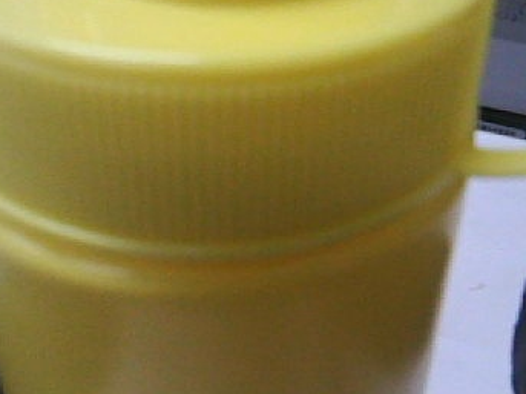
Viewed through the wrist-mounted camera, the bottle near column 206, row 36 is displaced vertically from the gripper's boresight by 57 millimetres up.
